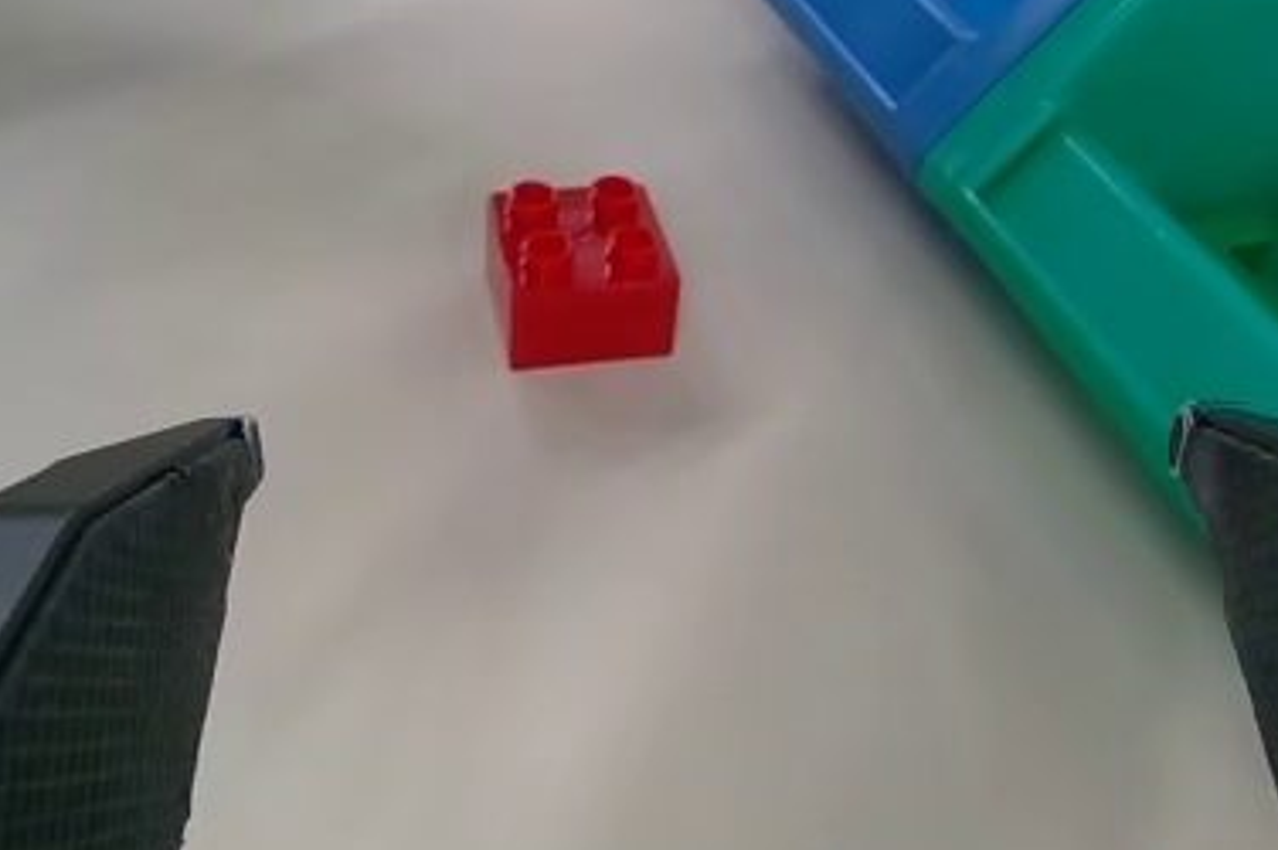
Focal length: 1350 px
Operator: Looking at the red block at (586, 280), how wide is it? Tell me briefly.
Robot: That'd be about 1.3 inches.
